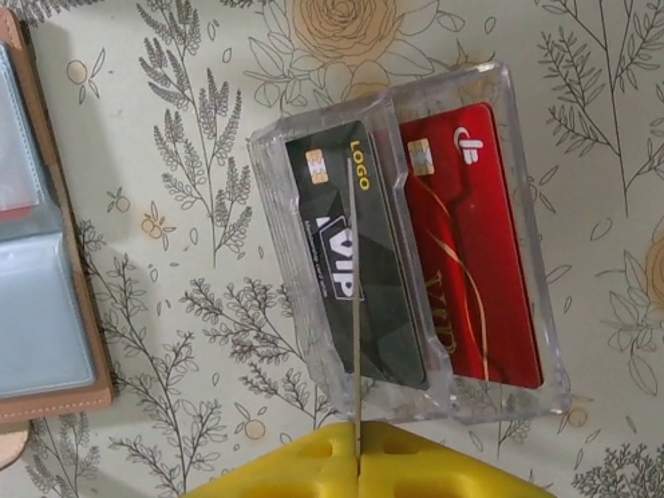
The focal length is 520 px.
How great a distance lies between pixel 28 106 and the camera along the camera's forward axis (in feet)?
0.653

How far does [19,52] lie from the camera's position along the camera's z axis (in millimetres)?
196

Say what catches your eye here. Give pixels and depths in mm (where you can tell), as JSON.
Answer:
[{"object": "red card", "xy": [481, 249], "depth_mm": 153}, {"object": "black card", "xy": [380, 289], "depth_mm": 168}, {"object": "clear tray", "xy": [541, 289]}]

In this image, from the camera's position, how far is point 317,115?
0.165 m

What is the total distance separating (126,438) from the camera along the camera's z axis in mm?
229

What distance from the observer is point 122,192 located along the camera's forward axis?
0.686ft

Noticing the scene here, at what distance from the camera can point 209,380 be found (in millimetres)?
222

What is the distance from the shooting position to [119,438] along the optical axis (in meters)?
0.229

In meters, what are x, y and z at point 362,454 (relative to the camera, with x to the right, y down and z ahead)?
(0.004, 0.030, 0.076)

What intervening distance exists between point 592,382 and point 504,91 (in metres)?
0.141

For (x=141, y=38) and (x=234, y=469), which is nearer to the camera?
(x=141, y=38)

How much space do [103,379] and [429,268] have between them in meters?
0.142

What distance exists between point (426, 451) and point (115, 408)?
18.8 cm

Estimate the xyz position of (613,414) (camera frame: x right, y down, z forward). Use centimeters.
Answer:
(12.0, 7.1, 21.7)

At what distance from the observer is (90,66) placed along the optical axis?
7.91 inches

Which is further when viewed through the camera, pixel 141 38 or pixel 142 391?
pixel 142 391

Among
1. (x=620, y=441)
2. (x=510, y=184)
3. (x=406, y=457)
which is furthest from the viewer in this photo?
(x=620, y=441)

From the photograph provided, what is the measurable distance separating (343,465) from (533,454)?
18.1cm
